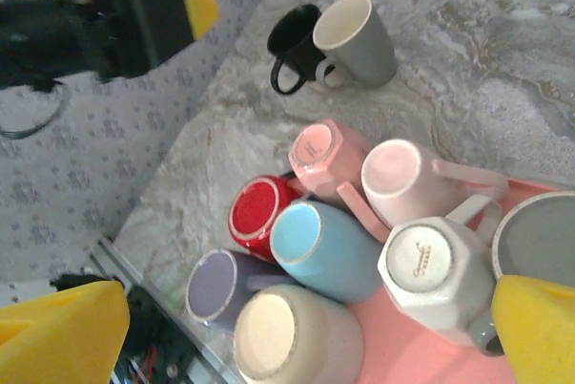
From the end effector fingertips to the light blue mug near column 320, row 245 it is 21.8 centimeters.
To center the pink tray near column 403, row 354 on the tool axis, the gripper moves 8.4 centimeters to the right and 22.2 centimeters down.
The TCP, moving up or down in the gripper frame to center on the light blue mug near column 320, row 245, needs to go 12.6 centimeters down.
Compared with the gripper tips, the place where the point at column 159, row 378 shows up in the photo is lower.
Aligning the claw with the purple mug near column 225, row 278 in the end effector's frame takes 8.1 centimeters to the left and 19.8 centimeters down.
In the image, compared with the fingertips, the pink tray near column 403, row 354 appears lower.
